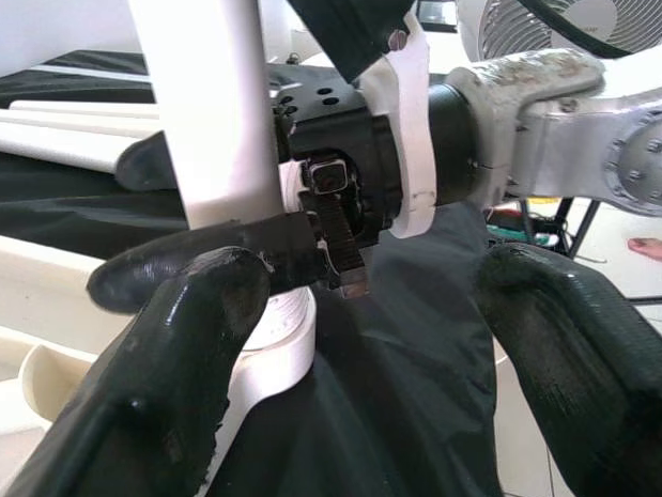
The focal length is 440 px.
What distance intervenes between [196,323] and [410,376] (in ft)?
0.633

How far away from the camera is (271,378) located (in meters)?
0.215

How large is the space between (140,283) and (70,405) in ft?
0.239

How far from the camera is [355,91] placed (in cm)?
14.8

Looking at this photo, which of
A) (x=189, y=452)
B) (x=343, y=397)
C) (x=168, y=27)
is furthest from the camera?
(x=343, y=397)

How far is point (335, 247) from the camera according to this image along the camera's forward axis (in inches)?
5.28

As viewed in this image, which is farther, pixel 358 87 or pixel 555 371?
pixel 358 87

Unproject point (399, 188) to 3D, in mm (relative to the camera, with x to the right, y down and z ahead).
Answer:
(24, -21, 150)

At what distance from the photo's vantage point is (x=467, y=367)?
246mm

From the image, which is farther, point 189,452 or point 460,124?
point 460,124

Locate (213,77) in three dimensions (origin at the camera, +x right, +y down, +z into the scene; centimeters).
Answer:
(-3.5, -5.1, 12.8)

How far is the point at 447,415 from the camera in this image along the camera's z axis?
223 mm

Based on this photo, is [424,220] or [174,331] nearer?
[174,331]

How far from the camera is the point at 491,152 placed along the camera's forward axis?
15.2cm

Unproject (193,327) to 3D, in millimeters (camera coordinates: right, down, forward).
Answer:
(-23, 13, 70)

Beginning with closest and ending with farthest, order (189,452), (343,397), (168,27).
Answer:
(189,452) → (168,27) → (343,397)

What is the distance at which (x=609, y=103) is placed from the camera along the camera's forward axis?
5.61 inches

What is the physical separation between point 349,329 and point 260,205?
0.138 metres

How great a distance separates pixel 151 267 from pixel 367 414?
0.145 metres

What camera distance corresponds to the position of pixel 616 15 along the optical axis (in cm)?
41.8

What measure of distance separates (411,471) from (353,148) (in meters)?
0.154

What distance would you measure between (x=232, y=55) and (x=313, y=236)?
5.9 centimetres

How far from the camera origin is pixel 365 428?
0.218 metres
